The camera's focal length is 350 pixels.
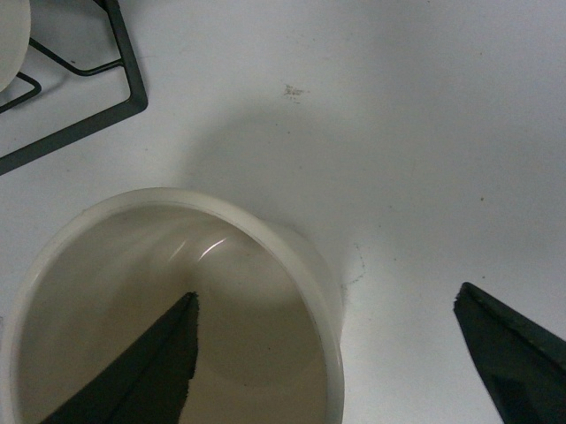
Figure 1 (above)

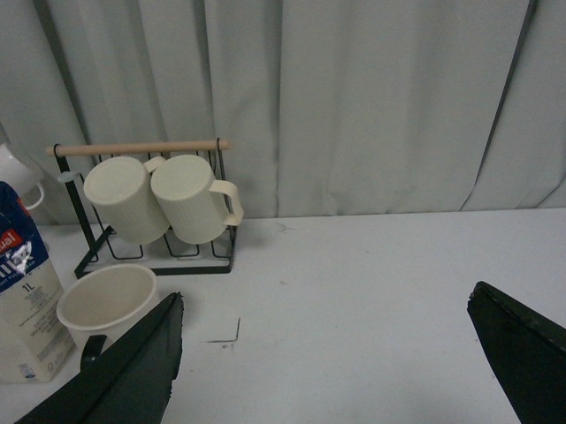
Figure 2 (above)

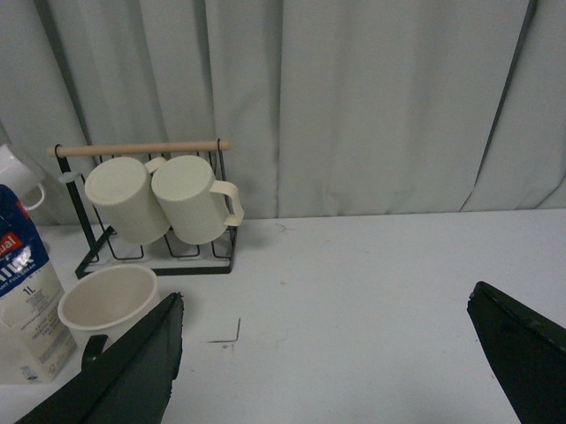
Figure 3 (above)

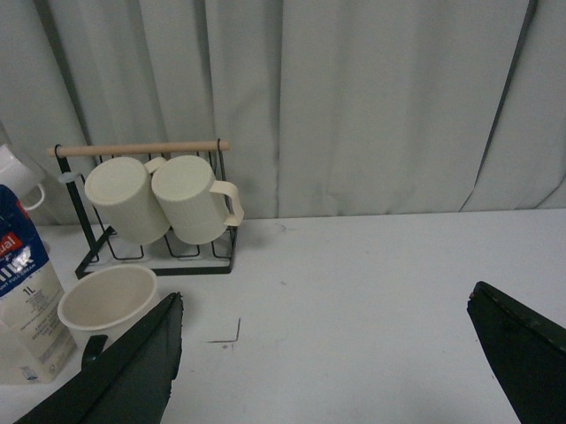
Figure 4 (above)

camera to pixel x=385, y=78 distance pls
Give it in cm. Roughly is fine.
47 cm
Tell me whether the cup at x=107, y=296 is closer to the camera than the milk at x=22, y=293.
no
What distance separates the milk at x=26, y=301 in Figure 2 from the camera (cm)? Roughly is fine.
32 cm
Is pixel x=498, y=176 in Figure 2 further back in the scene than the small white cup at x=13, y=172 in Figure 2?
yes
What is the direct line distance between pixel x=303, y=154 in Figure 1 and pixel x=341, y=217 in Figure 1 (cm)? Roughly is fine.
4 cm
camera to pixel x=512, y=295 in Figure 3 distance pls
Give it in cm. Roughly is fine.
46 cm
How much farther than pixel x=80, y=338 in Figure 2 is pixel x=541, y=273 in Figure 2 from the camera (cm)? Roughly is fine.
17 cm
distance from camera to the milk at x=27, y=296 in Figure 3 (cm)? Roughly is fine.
32 cm
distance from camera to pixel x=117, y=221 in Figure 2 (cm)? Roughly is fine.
43 cm
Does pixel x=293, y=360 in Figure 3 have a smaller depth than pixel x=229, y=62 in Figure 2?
yes
